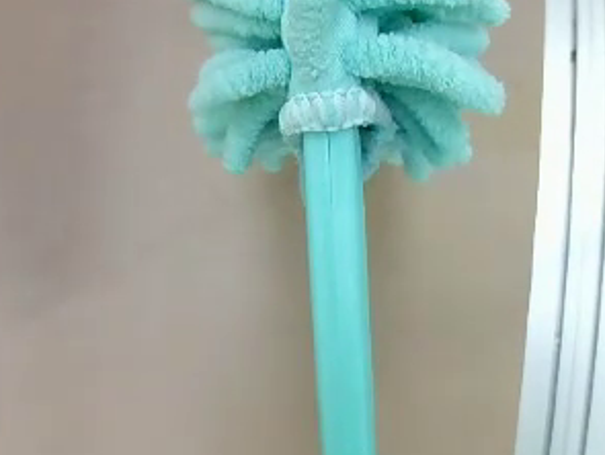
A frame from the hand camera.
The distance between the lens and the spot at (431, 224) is 0.39 m.
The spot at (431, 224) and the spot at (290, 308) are 0.09 m apart.
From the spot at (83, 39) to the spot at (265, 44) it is 0.29 m.
